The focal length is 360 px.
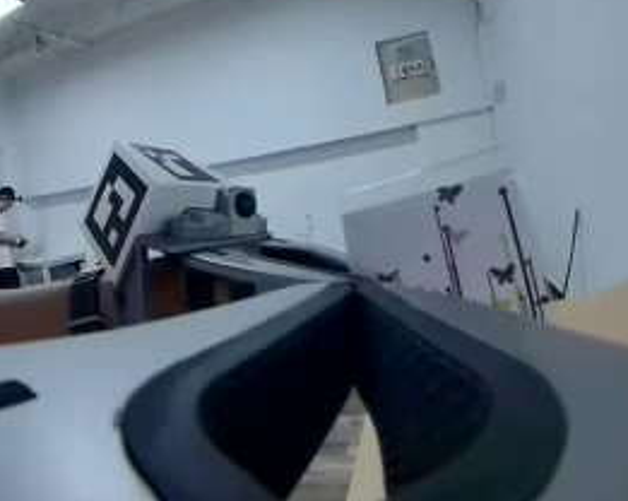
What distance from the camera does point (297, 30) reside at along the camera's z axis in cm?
266.5

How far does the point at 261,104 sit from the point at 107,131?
1.786m

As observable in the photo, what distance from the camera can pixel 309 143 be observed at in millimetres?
2937

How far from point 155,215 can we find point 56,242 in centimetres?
488.7

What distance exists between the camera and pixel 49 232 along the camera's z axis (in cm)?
407.6

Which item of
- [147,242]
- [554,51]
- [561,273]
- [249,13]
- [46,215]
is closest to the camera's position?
[147,242]

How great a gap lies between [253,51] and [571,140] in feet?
8.431

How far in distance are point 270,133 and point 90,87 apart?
2196 millimetres

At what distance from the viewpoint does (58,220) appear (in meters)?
3.989

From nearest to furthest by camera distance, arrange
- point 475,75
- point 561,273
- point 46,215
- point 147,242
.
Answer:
point 147,242 → point 561,273 → point 475,75 → point 46,215

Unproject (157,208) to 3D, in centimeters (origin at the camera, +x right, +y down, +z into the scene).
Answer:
(-8.8, -2.0, 20.1)

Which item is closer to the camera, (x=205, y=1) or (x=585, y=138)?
(x=585, y=138)

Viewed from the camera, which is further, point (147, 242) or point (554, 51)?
point (554, 51)

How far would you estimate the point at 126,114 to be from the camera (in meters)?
3.317

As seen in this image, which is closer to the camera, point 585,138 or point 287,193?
point 585,138

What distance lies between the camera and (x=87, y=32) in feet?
9.752

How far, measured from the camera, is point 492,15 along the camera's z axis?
1.950 meters

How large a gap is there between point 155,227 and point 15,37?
4749mm

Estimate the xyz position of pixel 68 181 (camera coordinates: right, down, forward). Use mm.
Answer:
(-2784, -590, 3760)

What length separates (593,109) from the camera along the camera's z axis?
1.197 meters

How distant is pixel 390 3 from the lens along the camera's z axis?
2.413 m

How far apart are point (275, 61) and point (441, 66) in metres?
1.418

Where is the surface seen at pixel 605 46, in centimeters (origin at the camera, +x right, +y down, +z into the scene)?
(108.4, -66.2, 94.2)
